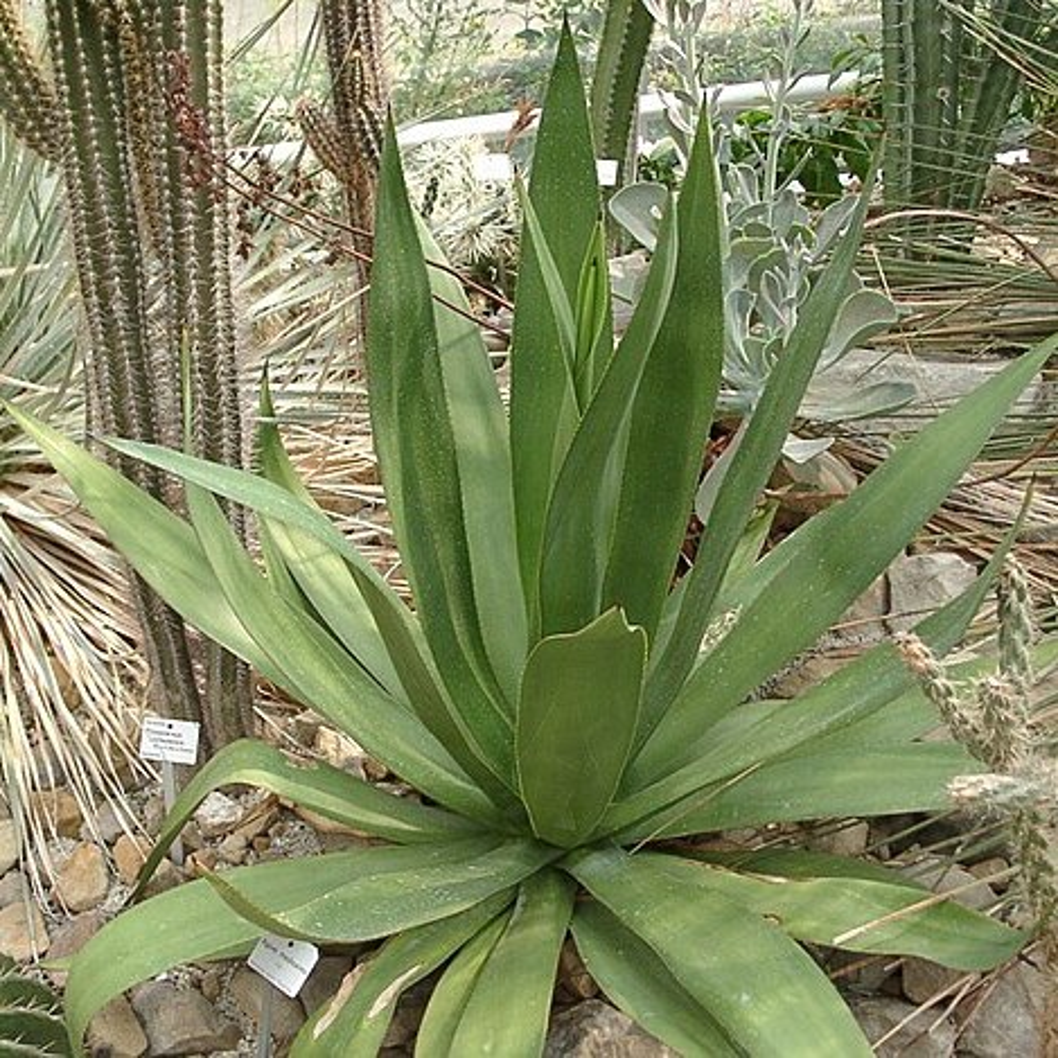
Let me know the depth of the white plant label located at (285, 962). Answer: 2.35 m
Please report the distance between the lens and the white pipe. Answer: 5.10 m
How far back from the lens is the green agave leaf located at (427, 465)? Answer: 2.43 m
Tell me the distance from the viewpoint to the plastic label stake located at (168, 756). Answer: 2.71 m
Please give distance of the white pipe located at (648, 109) from the white plant label located at (285, 962). Answer: 3.10 m
